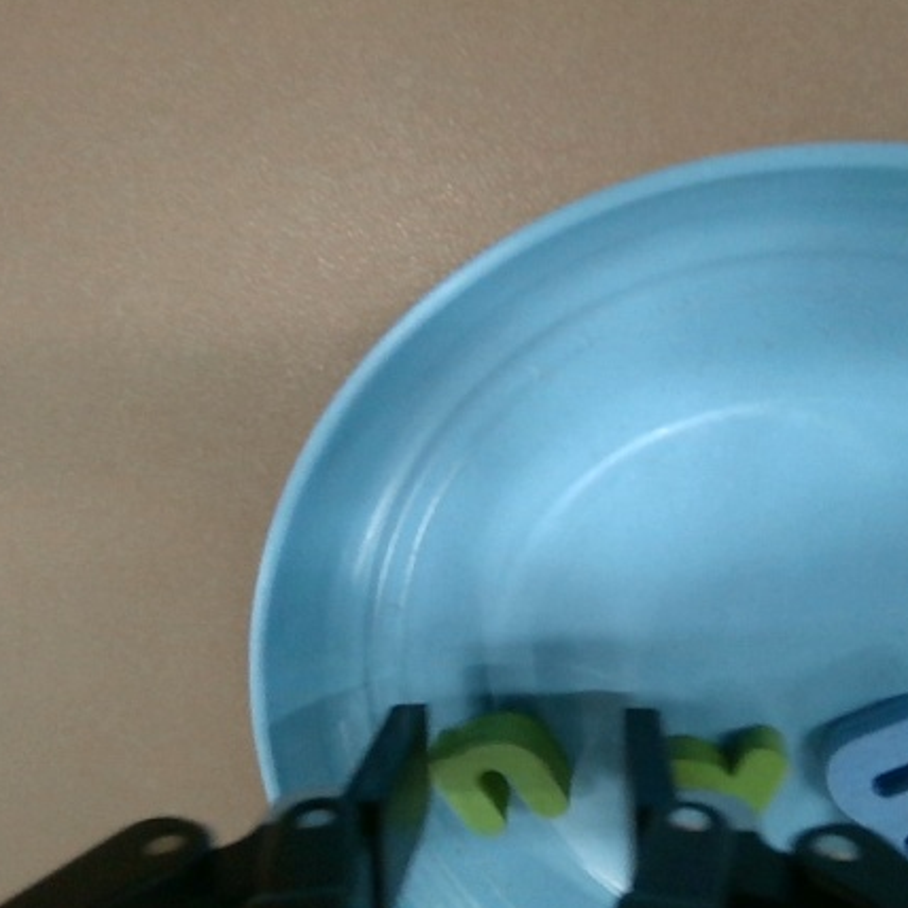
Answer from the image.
alignment offset from the gripper axis to the blue plate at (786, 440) (mm)	right: 49 and up: 69
distance, fingertips to the green letter at (497, 754) (mm)	11
